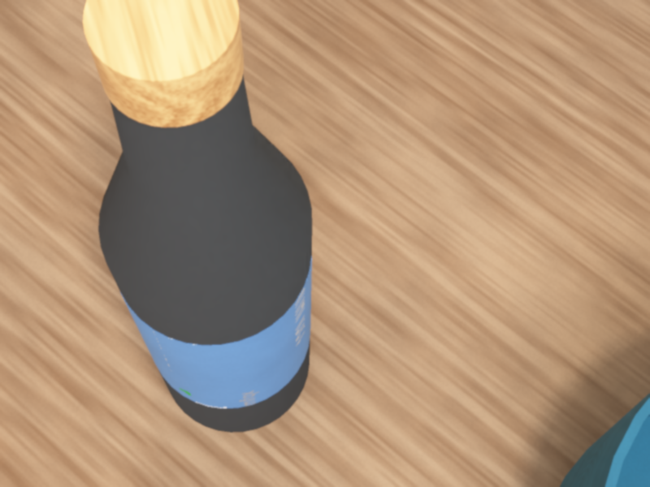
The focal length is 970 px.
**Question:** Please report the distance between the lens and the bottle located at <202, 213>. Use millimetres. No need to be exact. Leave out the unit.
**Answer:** 231

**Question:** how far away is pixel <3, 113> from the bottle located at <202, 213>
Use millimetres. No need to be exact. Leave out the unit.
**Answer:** 248

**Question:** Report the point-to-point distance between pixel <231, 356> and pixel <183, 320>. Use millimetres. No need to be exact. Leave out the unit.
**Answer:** 36

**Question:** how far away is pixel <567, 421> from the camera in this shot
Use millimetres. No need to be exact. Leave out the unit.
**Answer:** 391

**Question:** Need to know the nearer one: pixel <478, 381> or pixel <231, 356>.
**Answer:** pixel <231, 356>

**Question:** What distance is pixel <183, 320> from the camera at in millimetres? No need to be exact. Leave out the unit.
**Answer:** 262

